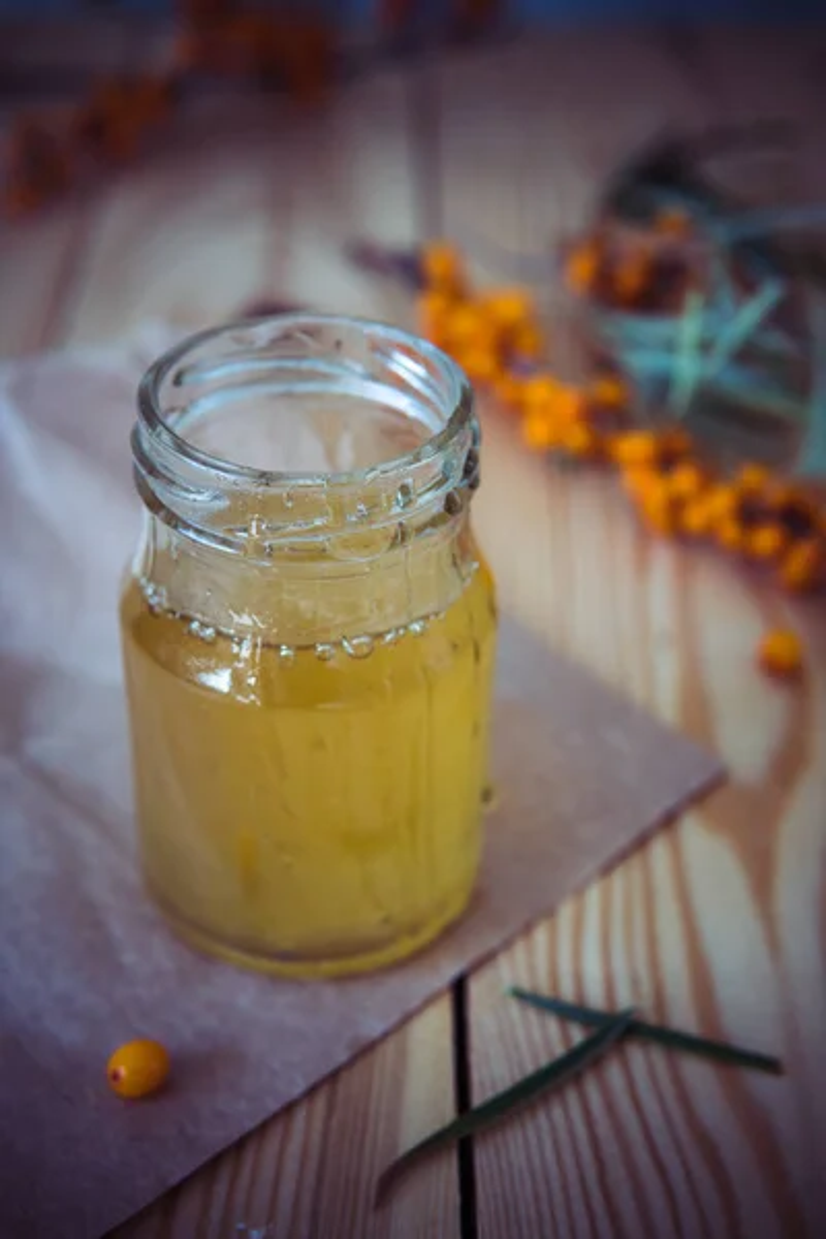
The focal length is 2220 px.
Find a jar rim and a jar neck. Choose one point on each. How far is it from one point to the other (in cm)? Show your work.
Jar rim: at (286, 475), depth ≈ 29.9 cm
Jar neck: at (306, 515), depth ≈ 30.6 cm
Gap in the image plane ≈ 0.6 cm
Depth gap = 30.6 - 29.9 = 0.7 cm
Total distance = √(gap in the image plane² + depth gap²) = √(0.6² + 0.7²) = 0.9 cm
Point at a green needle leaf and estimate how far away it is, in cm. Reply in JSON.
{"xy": [655, 1033], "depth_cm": 32.7}
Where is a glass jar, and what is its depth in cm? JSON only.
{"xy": [308, 643], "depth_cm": 31.2}
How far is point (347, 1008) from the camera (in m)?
0.330
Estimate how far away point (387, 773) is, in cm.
32.1
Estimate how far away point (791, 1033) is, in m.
0.329
